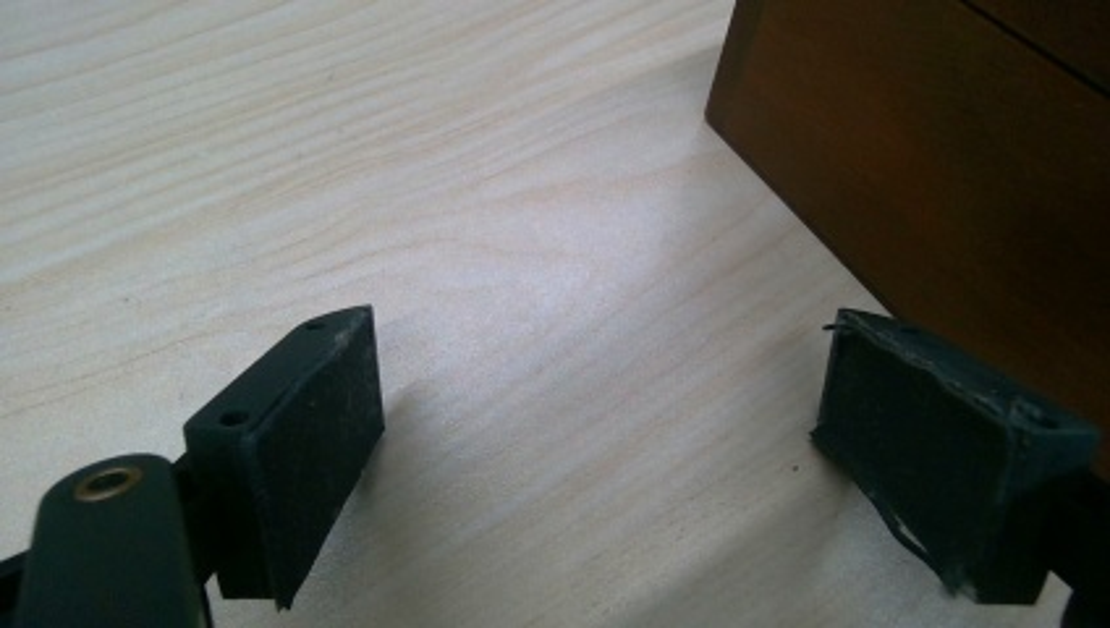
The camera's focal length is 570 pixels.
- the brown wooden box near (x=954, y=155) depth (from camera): 8.6 centimetres
